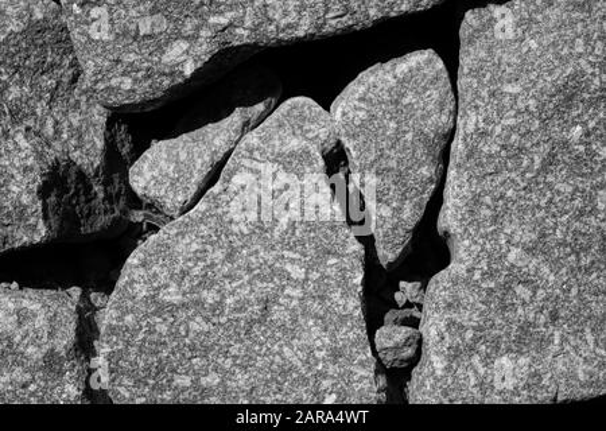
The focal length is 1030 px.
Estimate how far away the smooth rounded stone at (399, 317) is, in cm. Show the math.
Endpoints: (383, 317), (420, 317)
True size ~ 9.5 cm
Apparent size = 420 - 383 = 37 px
Distance = focal length * true size / apparent size = 1030 * 9.5 / 37 = 264.5 cm
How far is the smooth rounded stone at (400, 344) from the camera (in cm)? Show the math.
Endpoints: (373, 341), (421, 341)
True size ~ 11.7 cm
Apparent size = 421 - 373 = 48 px
Distance = focal length * true size / apparent size = 1030 * 11.7 / 48 = 251.1 cm
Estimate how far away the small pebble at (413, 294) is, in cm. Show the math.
Endpoints: (399, 288), (425, 288)
True size ~ 6.7 cm
Apparent size = 425 - 399 = 26 px
Distance = focal length * true size / apparent size = 1030 * 6.7 / 26 = 265.4 cm
